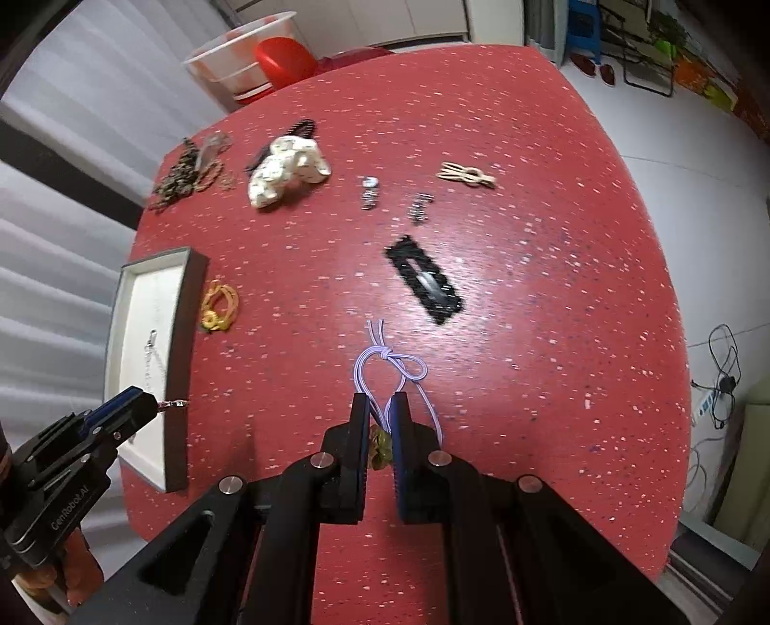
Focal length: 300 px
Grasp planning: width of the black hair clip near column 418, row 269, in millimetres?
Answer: 28 millimetres.
